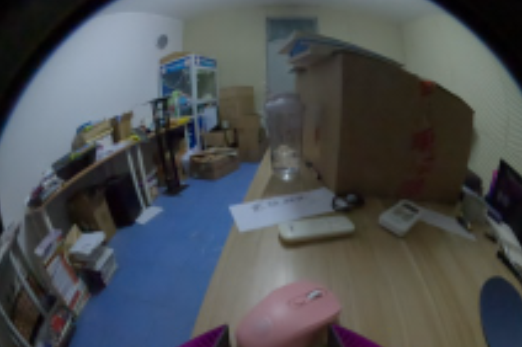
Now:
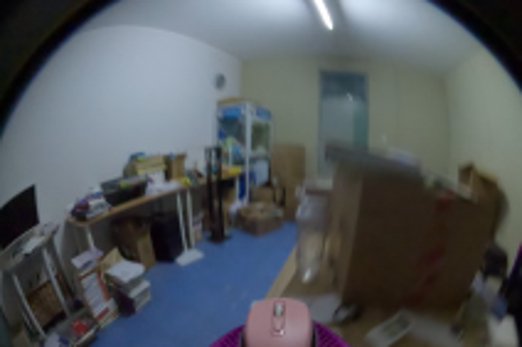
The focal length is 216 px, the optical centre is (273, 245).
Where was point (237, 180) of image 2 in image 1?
[186, 130]
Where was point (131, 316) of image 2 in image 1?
[102, 291]
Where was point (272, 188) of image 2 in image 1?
[222, 131]
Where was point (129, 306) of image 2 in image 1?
[97, 281]
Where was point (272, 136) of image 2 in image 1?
[218, 82]
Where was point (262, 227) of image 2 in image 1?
[217, 170]
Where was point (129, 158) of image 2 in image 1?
[76, 131]
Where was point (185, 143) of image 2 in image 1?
[131, 104]
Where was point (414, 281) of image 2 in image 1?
[411, 165]
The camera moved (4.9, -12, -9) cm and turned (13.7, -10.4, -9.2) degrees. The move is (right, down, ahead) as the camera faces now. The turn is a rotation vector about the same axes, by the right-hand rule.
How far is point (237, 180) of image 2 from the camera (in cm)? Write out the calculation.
Match in image 1: (186, 130)
Lens distortion: too large to triangulate
Depth by eye ≈ 313.5 cm
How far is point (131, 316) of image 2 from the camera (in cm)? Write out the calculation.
Match in image 1: (102, 291)
Lens distortion: too large to triangulate
Depth by eye ≈ 132.6 cm
